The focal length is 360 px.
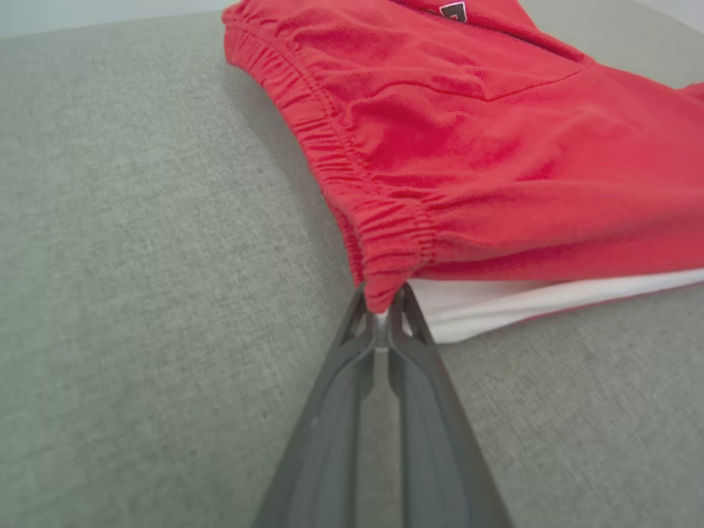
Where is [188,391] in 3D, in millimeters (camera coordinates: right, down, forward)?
(-44, 34, 101)

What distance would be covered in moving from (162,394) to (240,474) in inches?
1.17

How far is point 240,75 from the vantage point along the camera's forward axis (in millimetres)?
186

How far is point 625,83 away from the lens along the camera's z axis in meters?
0.206

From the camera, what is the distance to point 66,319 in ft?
0.354

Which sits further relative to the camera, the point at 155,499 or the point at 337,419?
the point at 155,499

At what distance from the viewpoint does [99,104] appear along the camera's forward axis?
164mm

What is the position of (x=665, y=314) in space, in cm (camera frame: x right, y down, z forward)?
(12.5, 2.1, 13.4)

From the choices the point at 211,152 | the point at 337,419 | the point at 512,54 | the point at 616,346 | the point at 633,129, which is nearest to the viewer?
the point at 337,419

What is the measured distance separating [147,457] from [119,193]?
0.297 feet

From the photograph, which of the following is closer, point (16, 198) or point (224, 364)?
point (224, 364)

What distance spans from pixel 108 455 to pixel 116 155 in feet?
0.359

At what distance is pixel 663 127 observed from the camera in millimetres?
185

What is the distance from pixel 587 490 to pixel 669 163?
0.531ft

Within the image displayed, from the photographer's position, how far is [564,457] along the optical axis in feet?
0.343

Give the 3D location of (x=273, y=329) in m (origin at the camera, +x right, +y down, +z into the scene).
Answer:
(-0.023, 0.020, 0.112)

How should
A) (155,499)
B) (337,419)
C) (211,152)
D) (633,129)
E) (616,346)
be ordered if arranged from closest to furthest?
(337,419) → (155,499) → (616,346) → (211,152) → (633,129)

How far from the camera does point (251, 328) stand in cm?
11.1

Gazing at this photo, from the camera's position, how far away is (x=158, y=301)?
11.3 cm

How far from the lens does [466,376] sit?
0.111 m

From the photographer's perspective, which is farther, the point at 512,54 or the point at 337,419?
the point at 512,54

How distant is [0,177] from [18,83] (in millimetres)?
73

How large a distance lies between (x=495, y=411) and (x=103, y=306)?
0.398 feet
